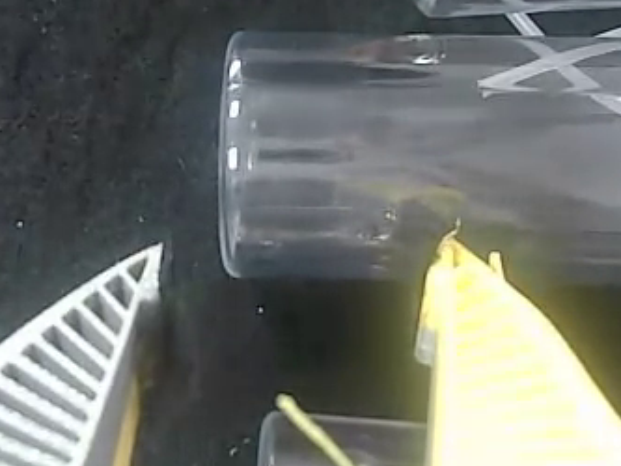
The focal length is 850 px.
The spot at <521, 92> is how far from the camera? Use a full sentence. The spot at <521, 92> lies at roughly 5.1in from the camera.
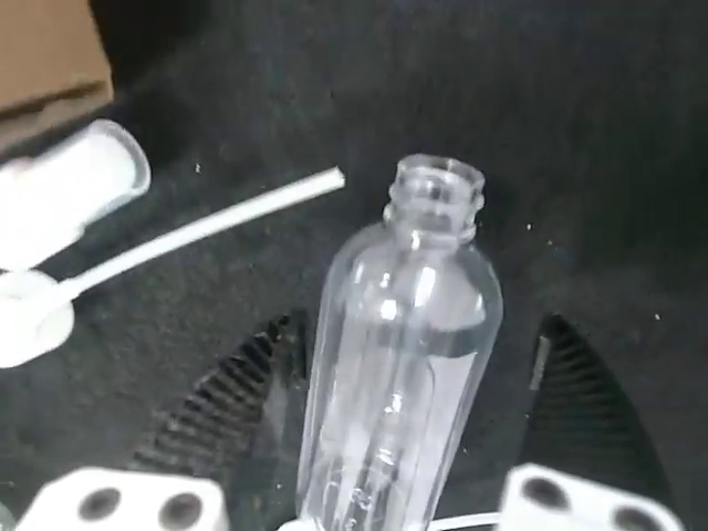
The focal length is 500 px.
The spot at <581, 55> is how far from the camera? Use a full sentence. The spot at <581, 55> lies at roughly 4.5in from the camera.
